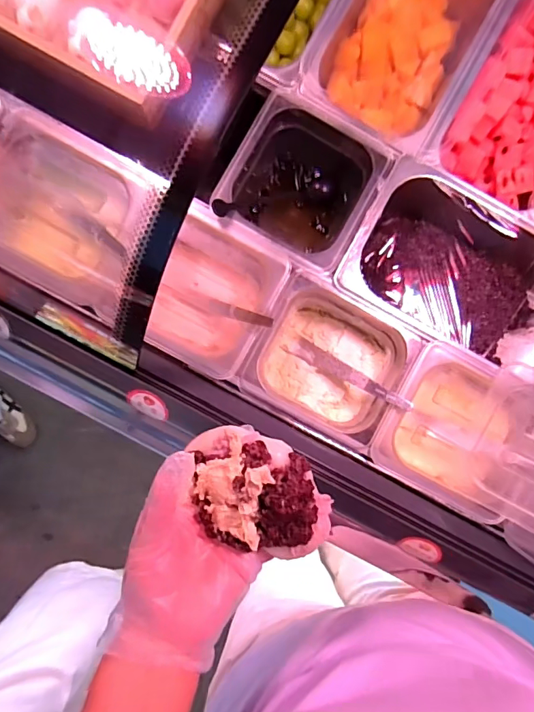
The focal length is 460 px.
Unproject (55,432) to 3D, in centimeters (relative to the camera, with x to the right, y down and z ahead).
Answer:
(-60.7, 22.8, 133.8)

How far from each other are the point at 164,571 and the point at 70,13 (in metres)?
0.562

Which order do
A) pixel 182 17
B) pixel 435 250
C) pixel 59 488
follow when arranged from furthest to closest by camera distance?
pixel 59 488 > pixel 435 250 > pixel 182 17

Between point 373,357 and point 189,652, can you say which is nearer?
point 189,652

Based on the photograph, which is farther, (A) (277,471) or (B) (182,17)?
(B) (182,17)

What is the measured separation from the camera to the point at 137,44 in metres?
0.523

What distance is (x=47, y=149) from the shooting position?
1.751 ft

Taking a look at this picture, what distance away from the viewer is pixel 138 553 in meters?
0.302

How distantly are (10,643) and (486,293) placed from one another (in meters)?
1.073

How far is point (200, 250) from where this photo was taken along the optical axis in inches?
21.17

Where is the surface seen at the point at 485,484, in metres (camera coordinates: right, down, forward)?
(0.254, 0.151, 0.516)

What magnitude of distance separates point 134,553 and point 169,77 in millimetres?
464

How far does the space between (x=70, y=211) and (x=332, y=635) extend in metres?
0.522

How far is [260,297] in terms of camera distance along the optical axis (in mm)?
537

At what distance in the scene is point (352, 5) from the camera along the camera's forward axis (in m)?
0.564

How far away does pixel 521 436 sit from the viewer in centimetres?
51.2

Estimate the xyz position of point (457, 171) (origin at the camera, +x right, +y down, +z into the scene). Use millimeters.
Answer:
(235, -223, 577)

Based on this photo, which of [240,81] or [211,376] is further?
[211,376]

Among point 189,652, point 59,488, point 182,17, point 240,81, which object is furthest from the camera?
point 59,488

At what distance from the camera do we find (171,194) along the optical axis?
0.390 m

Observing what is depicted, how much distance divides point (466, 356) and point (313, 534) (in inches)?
11.92

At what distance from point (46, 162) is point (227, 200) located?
202 mm

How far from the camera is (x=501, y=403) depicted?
0.514 meters
